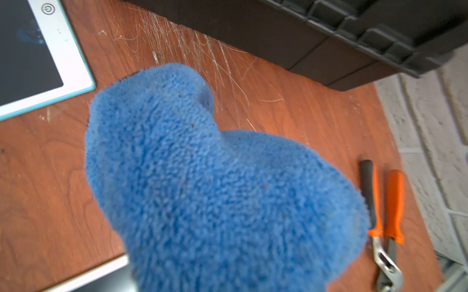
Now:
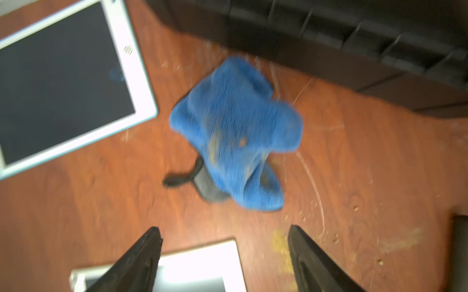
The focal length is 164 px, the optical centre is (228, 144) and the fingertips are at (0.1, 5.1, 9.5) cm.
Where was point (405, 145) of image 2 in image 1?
[326, 113]
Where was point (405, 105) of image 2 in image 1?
[321, 82]
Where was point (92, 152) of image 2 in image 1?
out of view
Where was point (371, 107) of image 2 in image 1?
[300, 83]
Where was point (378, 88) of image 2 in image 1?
[305, 62]
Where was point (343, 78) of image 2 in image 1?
[279, 55]
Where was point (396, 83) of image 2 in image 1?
[318, 54]
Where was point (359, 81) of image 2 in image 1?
[292, 56]
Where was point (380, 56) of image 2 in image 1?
[306, 17]
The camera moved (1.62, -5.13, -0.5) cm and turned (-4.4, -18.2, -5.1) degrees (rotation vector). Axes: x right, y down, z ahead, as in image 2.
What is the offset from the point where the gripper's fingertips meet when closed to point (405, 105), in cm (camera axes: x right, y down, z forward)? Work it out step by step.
Match in image 1: (321, 82)
Lens distortion: small
Without the rotation = (321, 82) rotated by (4.4, 18.2, 5.1) degrees = (423, 60)
Shift in y = 60 - 105 = -45 px
Pixels from centre = 60 - 144 = -84 px
Depth = (focal length * move down - pixels from centre * move ahead) / shift = (164 * (-5.13) - (-84) * (-0.5)) / (-45) = (-841.32 - 42) / (-45) = -883.32 / (-45) = 19.6 cm
Right of the camera ~ 21.2 cm
Down from the camera ~ -4.3 cm
From the fingertips = (right, down, depth) - fingertips = (21.2, -4.3, 19.6) - (0.1, 5.1, 9.5) = (21.1, -9.4, 10.1) cm
Between the fingers? no
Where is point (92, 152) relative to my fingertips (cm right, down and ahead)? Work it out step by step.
Match in image 1: out of view, so can't triangulate
Depth by eye ~ 24.4 cm
Right of the camera = (x - centre x) * depth / focal length = (92 - 228) * 24.4 / 164 = -20.2 cm
Down from the camera = (y - centre y) * depth / focal length = (152 - 144) * 24.4 / 164 = 1.2 cm
From the fingertips = (right, down, depth) - fingertips = (-20.2, 1.2, 24.4) - (0.1, 5.1, 9.5) = (-20.3, -3.9, 14.9) cm
Between the fingers? no
